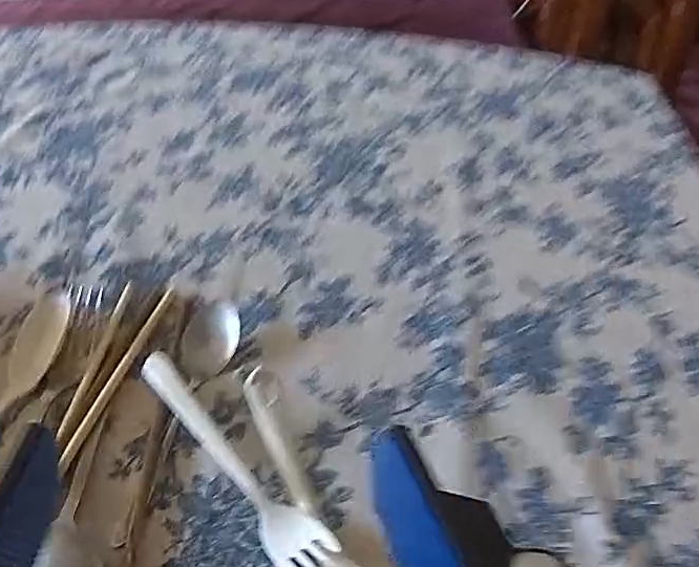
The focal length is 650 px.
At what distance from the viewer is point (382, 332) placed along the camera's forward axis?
1.174ft

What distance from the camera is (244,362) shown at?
33.5 centimetres

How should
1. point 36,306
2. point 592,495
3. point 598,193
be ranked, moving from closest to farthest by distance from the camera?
point 592,495 < point 36,306 < point 598,193

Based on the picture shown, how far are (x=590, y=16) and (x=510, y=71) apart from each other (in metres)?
0.185

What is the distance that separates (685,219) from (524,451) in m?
0.278

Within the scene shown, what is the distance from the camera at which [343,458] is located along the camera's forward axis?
29.4cm

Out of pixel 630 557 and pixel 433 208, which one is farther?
pixel 433 208

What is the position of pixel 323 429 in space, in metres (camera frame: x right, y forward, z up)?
(-0.011, 0.307, -0.070)

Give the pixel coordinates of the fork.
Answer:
[242,475]

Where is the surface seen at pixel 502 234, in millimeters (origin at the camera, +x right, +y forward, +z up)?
(105, 432, 33)

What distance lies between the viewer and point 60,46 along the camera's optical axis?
67.9cm

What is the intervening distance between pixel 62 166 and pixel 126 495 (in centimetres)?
30.6

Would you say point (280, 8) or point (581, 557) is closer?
point (581, 557)

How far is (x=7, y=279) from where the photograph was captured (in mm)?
371

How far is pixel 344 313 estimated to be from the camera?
1.204ft

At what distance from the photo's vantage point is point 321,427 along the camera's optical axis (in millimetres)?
308

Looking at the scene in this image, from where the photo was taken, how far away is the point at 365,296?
1.247ft

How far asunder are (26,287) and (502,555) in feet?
1.181
